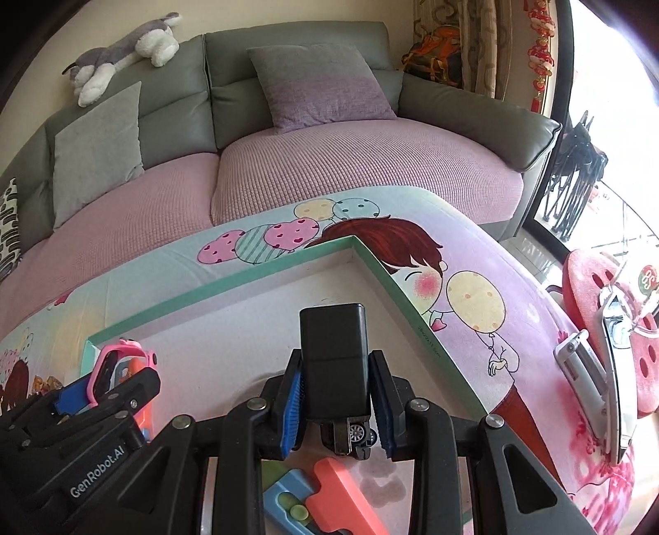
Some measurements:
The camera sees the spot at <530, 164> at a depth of 50.0 centimetres.
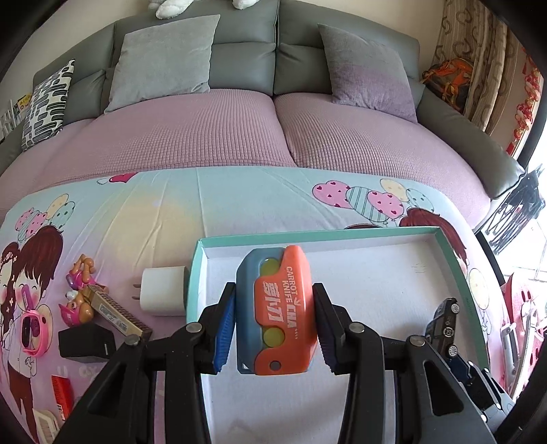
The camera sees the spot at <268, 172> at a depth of 29.7 centimetres.
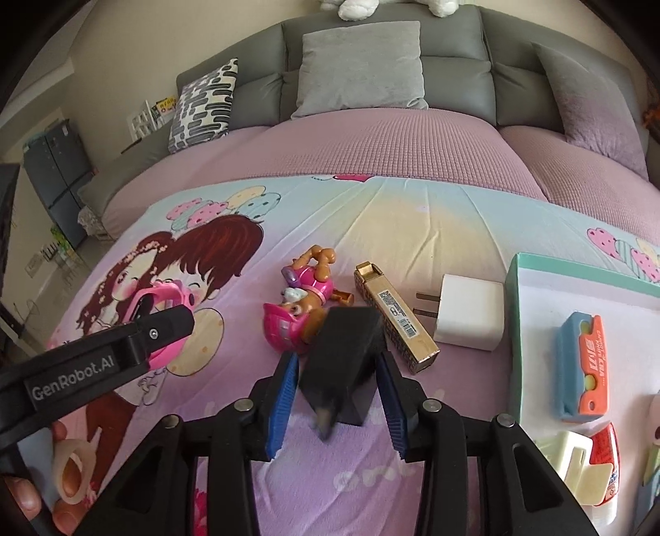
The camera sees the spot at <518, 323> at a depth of 11.1 centimetres.
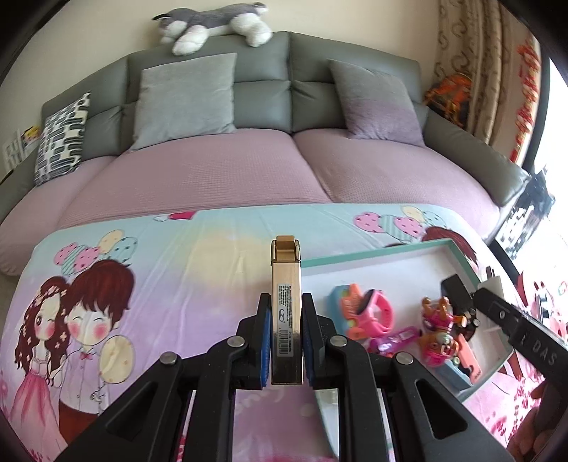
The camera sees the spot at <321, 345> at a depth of 7.9 centimetres.
